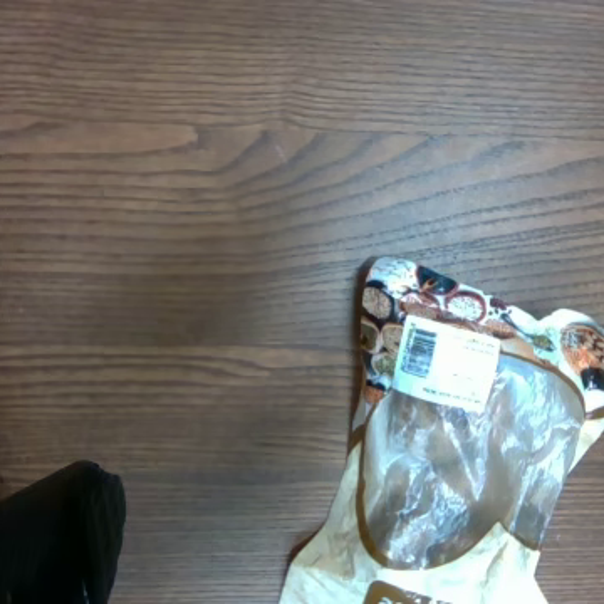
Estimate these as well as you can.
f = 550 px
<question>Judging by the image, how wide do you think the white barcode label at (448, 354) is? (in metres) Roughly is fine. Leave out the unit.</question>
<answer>0.05</answer>
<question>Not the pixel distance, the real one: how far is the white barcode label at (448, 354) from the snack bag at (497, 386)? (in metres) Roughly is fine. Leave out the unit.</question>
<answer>0.03</answer>
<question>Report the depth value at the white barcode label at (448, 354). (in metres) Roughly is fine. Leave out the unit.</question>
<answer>0.27</answer>
